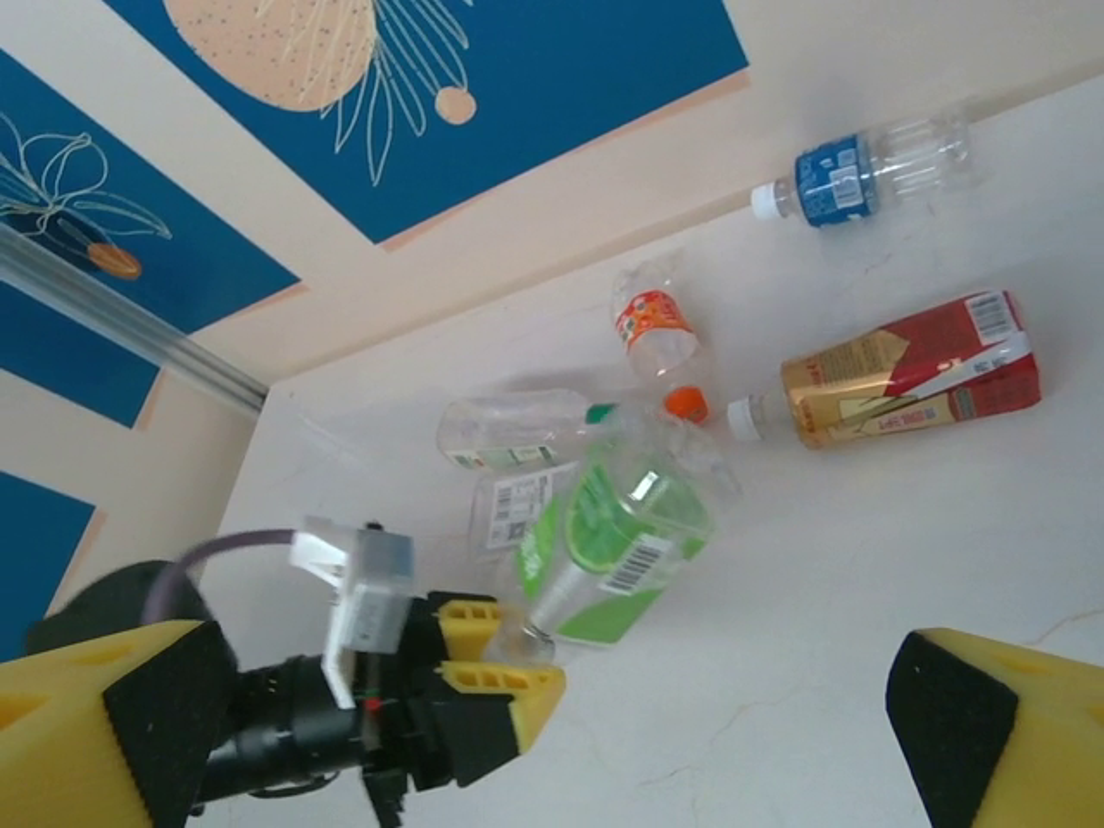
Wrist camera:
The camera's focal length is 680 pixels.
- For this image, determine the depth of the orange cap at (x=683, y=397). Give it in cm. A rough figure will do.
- ~52 cm
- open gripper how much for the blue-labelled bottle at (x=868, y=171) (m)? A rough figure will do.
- ~0.06 m
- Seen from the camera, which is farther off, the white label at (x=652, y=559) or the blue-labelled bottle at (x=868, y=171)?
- the blue-labelled bottle
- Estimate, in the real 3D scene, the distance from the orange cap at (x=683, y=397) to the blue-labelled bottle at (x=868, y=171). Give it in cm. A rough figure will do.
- ~22 cm
